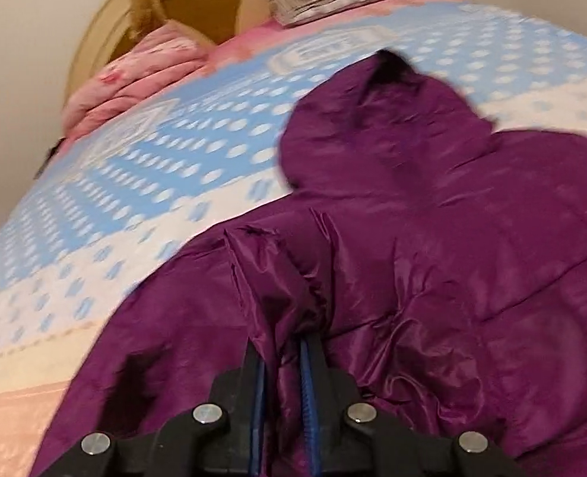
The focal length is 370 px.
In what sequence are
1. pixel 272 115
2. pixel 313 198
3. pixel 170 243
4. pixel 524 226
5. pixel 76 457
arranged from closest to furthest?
pixel 76 457
pixel 524 226
pixel 313 198
pixel 170 243
pixel 272 115

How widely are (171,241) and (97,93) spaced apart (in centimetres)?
103.5

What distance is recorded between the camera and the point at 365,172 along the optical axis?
31.9 cm

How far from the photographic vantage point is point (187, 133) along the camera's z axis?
650 mm

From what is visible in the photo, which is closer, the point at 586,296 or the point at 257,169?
the point at 586,296

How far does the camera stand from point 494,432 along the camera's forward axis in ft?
0.45

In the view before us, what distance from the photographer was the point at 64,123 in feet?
3.75

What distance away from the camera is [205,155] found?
0.53 metres

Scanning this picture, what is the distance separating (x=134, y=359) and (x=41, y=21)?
1896mm

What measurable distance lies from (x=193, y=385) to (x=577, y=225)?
266 millimetres

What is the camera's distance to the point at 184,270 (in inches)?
11.23

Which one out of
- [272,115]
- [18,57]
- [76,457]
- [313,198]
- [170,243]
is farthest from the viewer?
[18,57]

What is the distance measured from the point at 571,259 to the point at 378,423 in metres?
0.19

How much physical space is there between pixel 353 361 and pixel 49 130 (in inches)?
80.67

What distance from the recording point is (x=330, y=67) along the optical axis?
65.7 cm

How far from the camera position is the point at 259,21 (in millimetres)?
1406

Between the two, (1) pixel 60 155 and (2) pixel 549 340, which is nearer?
(2) pixel 549 340

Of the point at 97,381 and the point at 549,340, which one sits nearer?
the point at 549,340

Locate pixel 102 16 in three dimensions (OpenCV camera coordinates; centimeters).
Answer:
(-86.2, -102.7, 128.9)

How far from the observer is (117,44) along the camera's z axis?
1.38 meters

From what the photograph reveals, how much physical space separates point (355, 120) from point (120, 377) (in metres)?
0.34

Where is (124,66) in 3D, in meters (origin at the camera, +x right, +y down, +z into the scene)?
(-0.593, -0.615, 1.101)

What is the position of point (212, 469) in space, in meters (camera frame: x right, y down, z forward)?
(-0.016, 0.046, 0.061)
